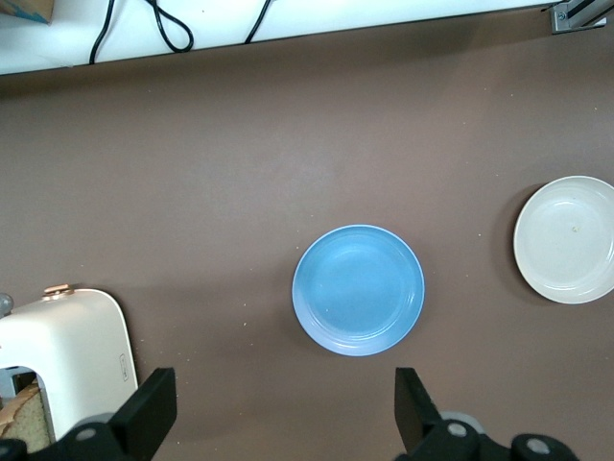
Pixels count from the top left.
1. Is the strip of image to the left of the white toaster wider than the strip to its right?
no
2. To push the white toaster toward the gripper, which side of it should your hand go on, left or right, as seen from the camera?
left
